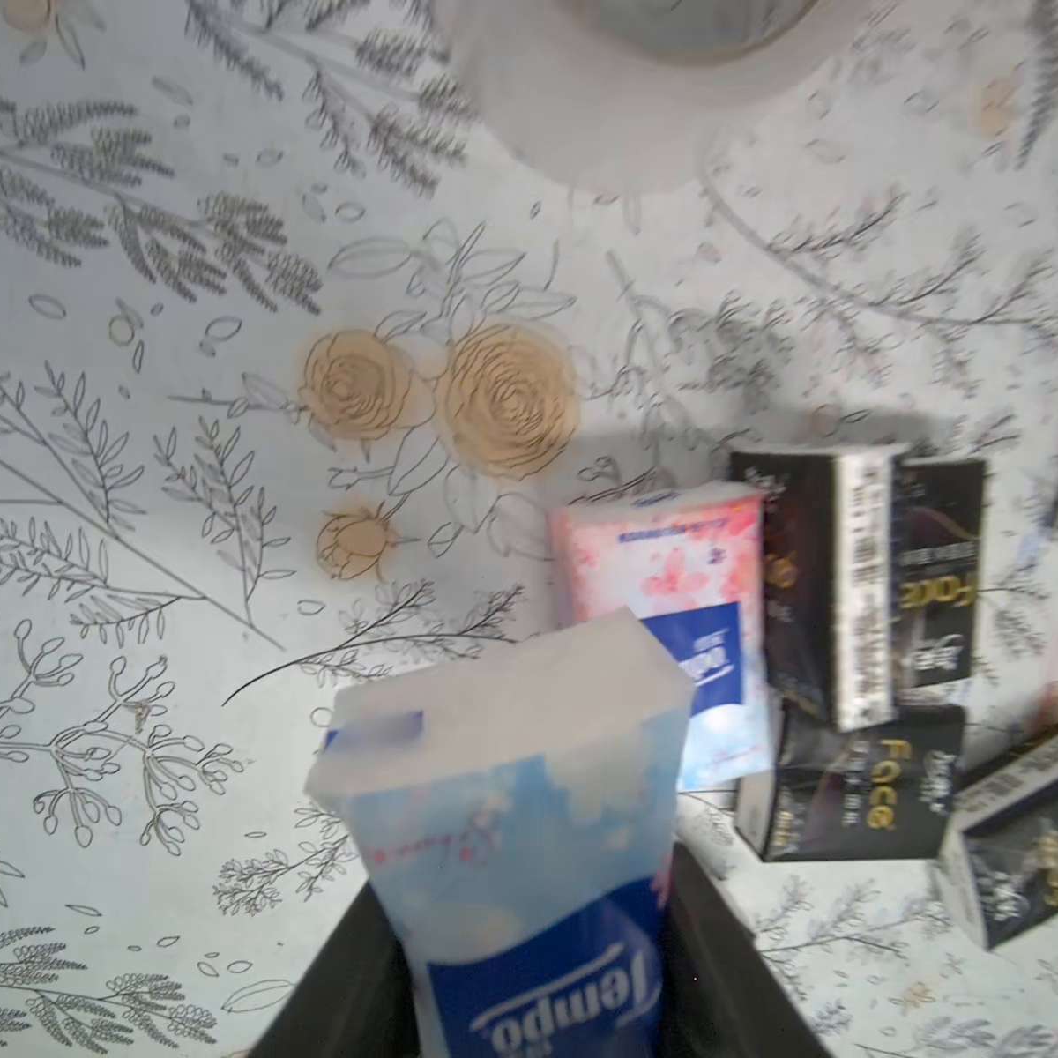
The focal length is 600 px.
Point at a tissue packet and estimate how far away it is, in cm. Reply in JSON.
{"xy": [495, 805], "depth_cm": 6.5}
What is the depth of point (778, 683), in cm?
15.9
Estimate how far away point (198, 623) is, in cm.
16.1
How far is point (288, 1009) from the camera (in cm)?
6.3
